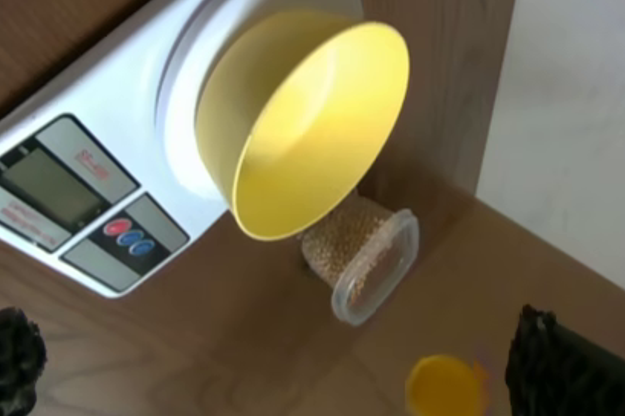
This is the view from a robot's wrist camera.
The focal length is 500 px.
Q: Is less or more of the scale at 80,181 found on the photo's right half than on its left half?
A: less
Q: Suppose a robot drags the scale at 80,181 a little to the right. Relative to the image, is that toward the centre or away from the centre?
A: toward the centre
